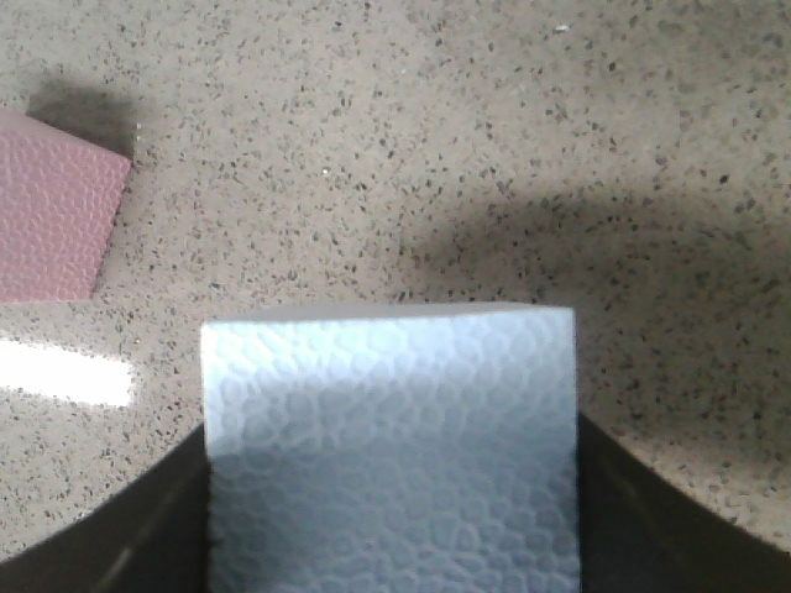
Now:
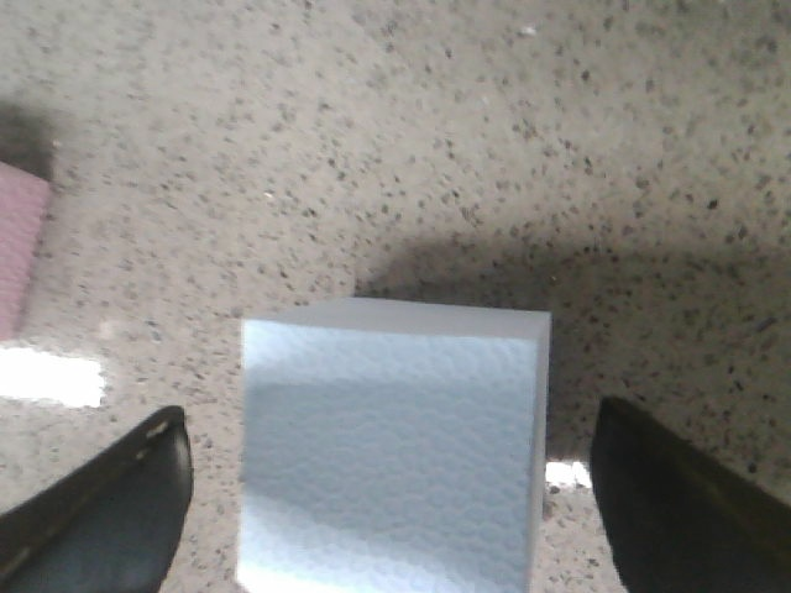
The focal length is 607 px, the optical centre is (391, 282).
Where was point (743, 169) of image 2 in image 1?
[751, 148]
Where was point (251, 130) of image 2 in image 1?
[312, 114]
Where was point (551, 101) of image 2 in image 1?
[581, 89]
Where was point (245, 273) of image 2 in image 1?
[301, 240]
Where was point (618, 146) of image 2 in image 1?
[640, 127]
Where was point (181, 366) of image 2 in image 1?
hidden
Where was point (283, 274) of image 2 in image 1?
[335, 242]
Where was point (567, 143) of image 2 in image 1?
[595, 125]
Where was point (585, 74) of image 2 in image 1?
[611, 65]
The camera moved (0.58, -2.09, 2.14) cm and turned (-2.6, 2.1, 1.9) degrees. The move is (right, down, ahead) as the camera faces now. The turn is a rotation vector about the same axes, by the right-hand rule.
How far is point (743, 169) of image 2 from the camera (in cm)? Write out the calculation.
Match in image 1: (751, 148)
Lens distortion: small
With the camera's turn undone = (751, 148) rotated by (2.6, -2.1, -1.9) degrees = (720, 110)
Parallax in y = 110 - 169 = -59 px
Pixels from centre = 110 - 282 = -172 px
Depth = (focal length * move down - pixels from centre * move ahead) / parallax = (607 * (-2.09) - (-172) * 2.14) / (-59) = (-1268.63 - (-368.08)) / (-59) = -900.55 / (-59) = 15.3 cm
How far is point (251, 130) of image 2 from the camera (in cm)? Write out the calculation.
Match in image 1: (312, 114)
Lens distortion: small
With the camera's turn undone = (312, 114) rotated by (2.6, -2.1, -1.9) degrees = (282, 86)
Parallax in y = 86 - 130 = -44 px
Pixels from centre = 86 - 282 = -196 px
Depth = (focal length * move down - pixels from centre * move ahead) / parallax = (607 * (-2.09) - (-196) * 2.14) / (-44) = (-1268.63 - (-419.44)) / (-44) = -849.19 / (-44) = 19.3 cm
